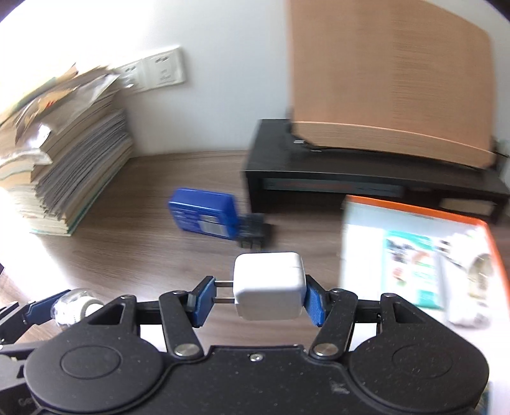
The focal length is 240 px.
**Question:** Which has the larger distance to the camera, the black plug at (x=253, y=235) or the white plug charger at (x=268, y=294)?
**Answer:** black plug

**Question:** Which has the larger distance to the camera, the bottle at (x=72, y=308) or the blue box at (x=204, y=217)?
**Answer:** blue box

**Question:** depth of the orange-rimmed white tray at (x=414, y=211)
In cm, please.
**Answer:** 27.0

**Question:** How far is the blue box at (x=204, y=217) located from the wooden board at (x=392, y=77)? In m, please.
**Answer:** 0.336

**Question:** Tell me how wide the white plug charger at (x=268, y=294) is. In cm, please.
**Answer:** 3.6

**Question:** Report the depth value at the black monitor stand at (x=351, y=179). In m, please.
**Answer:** 0.287

